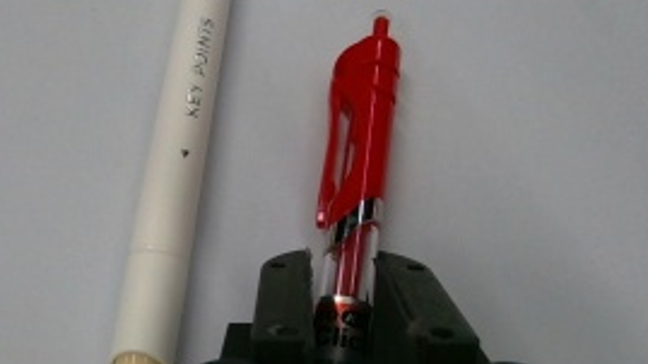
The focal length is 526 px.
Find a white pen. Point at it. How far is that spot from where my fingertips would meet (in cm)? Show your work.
Where the fingertips would meet: at (330, 285), depth ≈ 11.2 cm
White pen: at (177, 160), depth ≈ 11.6 cm
Forward = object depth − fingertip depth = 11.6 − 11.2 = 0.4 cm
Right of the fingertips ≈ -3.3 cm
Down from the fingertips ≈ -2.8 cm
Distance = √(forward² + right² + down²) = √(0.4² + (-3.3)² + (-2.8)²) = 4.3 cm
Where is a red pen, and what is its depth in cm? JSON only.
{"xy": [362, 111], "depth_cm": 12.0}
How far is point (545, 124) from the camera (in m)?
0.129
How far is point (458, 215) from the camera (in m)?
0.121
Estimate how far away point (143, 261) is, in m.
0.109
